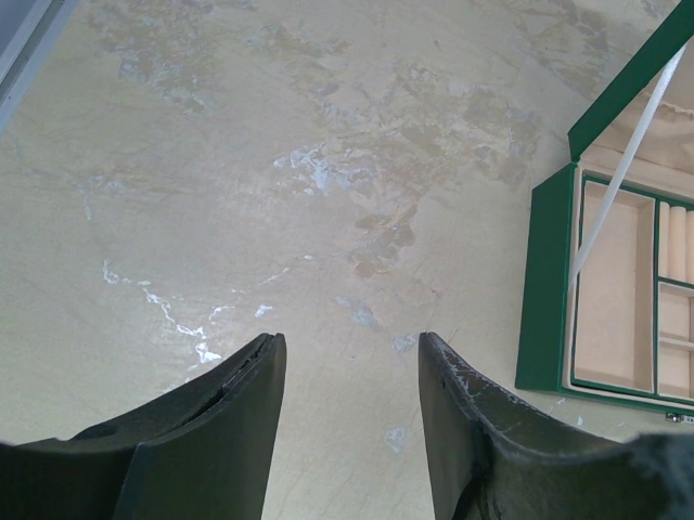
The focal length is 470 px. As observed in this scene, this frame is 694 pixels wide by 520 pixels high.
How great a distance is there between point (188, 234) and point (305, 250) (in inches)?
3.36

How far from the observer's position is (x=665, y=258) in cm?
33.6

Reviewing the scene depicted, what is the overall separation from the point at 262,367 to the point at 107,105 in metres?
0.325

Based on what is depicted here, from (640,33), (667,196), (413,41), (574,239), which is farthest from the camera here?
(640,33)

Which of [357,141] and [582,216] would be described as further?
[357,141]

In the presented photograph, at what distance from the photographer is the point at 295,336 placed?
34.0cm

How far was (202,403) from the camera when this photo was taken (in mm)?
88

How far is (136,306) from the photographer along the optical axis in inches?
12.99

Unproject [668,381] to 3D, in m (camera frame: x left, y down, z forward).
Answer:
(-0.238, 0.090, 0.327)

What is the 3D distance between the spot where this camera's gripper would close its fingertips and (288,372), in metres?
0.198

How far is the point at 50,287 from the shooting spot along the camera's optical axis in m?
0.325

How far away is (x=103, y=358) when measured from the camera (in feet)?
1.048

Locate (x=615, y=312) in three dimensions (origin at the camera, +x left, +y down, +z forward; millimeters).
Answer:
(-200, 39, 334)

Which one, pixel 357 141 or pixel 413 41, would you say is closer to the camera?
pixel 357 141

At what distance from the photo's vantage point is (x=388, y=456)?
0.330 metres

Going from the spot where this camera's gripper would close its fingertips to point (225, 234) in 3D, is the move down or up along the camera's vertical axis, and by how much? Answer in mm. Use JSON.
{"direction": "up", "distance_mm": 45}

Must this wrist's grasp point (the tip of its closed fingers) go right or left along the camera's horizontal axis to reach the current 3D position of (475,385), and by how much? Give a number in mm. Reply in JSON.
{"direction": "right", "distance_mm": 26}

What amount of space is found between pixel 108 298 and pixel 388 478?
232mm

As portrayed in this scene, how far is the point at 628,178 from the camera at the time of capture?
0.343 meters

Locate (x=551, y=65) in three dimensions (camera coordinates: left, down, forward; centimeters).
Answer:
(-19.4, -18.5, 43.0)

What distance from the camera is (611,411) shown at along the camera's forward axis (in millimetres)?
361

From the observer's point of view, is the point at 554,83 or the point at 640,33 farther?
the point at 640,33

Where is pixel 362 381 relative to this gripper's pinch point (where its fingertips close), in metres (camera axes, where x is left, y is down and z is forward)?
(-0.011, 0.062, 0.191)

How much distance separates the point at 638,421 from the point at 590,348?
0.099 meters

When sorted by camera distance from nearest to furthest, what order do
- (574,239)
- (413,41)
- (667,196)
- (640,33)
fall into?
(574,239) → (667,196) → (413,41) → (640,33)

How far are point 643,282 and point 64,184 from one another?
428mm

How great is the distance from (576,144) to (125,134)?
34.0cm
